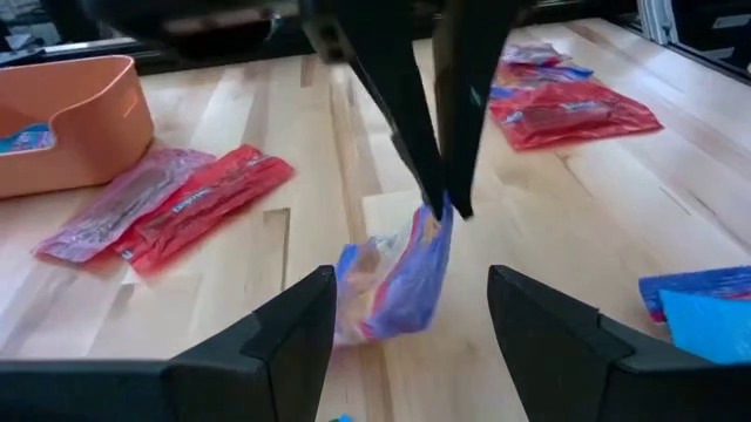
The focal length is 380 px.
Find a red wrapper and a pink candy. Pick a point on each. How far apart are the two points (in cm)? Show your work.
Red wrapper: at (230, 182), depth ≈ 24.5 cm
Pink candy: at (142, 188), depth ≈ 25.2 cm
Gap in the image plane ≈ 6.2 cm
Depth gap = 25.2 - 24.5 = 0.7 cm
Straight-line distance = √(gap in the image plane² + depth gap²) = √(6.2² + 0.7²) = 6.2 cm
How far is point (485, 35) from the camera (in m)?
0.11
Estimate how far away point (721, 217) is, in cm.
19.6
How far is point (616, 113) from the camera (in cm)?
27.5
